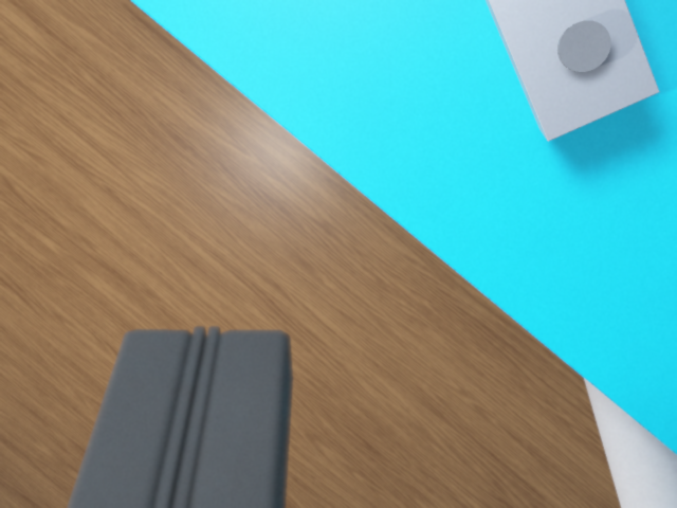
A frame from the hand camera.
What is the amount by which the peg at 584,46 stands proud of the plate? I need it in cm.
Approximately 1.0 cm
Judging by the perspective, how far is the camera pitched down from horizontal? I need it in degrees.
Approximately 67 degrees
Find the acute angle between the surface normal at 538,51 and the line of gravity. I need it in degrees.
Approximately 0 degrees
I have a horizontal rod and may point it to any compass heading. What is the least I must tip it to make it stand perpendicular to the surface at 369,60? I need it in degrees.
Approximately 90 degrees
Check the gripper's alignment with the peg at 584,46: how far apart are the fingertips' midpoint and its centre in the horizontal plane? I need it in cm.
Approximately 11.9 cm
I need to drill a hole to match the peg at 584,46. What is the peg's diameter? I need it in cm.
Approximately 3.1 cm
